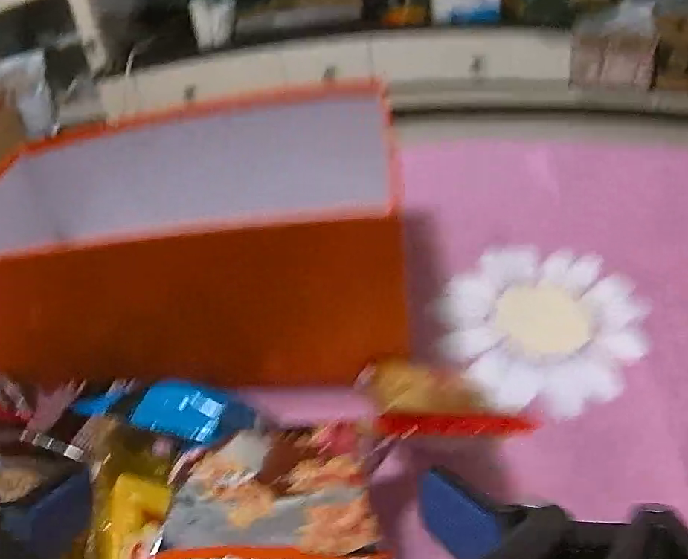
Q1. Determine whether the point at x=305, y=517 is positioned at a distance of less than 350 millimetres from the camera.
A1. Yes.

Q2. Determine whether the point at x=146, y=210 is positioned at a distance of less than 600 millimetres from the camera.
A2. Yes.

Q3. Determine whether the point at x=542, y=0 is positioned at a distance of less than 3200 millimetres from the camera.
A3. Yes.

